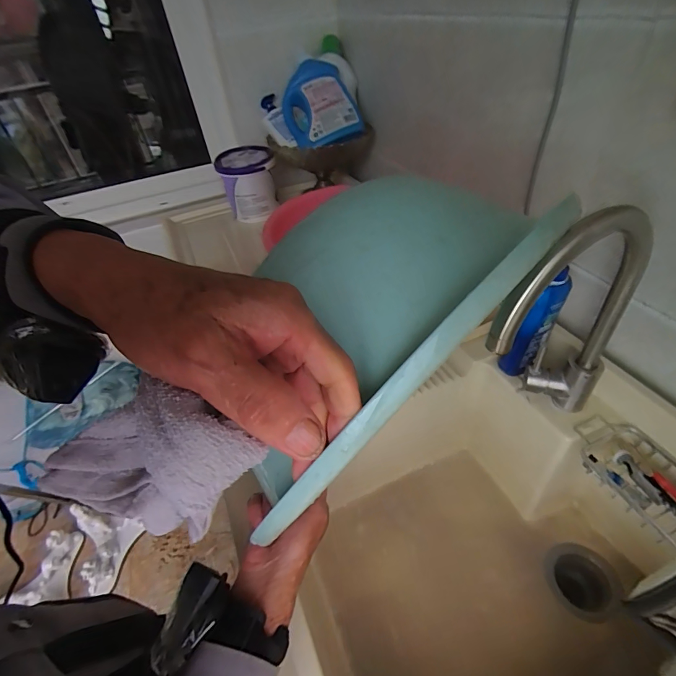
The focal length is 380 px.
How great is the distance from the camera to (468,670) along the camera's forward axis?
1.753 feet

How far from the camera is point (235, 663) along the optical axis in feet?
0.95

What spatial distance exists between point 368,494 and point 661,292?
55.4cm

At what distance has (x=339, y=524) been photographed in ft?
2.23

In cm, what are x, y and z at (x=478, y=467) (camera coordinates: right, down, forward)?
(27.3, 25.2, 74.3)

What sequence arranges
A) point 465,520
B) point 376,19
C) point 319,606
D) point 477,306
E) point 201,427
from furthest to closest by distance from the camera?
point 376,19 → point 465,520 → point 319,606 → point 477,306 → point 201,427

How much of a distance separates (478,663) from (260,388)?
2.064 feet

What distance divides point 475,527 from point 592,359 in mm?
344

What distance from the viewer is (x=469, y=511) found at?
26.52 inches

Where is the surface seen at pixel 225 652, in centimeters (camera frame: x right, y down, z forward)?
(-8.7, 24.2, 29.4)

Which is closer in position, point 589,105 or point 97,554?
point 589,105

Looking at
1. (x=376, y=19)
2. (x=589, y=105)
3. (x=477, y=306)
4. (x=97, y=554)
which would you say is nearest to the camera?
(x=477, y=306)

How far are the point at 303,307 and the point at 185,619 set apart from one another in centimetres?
30.9

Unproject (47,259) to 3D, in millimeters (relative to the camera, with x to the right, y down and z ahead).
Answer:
(-131, -36, 172)

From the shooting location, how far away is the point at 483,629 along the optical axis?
0.56m

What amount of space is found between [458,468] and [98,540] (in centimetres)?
122.8

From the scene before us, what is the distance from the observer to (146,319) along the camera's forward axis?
0.506 ft

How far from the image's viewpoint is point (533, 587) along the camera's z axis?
0.59 m

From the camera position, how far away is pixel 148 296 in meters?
0.16

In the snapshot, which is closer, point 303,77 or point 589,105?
point 589,105

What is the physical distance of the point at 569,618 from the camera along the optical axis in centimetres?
56.1

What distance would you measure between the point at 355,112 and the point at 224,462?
0.98 meters

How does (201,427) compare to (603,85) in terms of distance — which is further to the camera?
(603,85)
